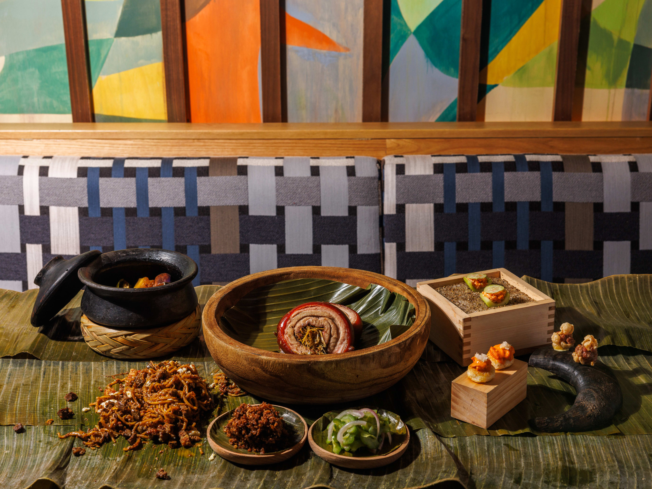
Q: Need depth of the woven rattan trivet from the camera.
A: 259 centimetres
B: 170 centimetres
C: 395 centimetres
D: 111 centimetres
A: D: 111 centimetres
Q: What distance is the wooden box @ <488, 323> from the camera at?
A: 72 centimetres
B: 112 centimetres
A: B: 112 centimetres
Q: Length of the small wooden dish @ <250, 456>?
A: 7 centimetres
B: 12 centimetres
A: B: 12 centimetres
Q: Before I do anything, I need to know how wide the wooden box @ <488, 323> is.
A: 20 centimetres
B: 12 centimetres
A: B: 12 centimetres
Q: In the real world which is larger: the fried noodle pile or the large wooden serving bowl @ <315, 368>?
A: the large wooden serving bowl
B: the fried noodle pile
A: A: the large wooden serving bowl
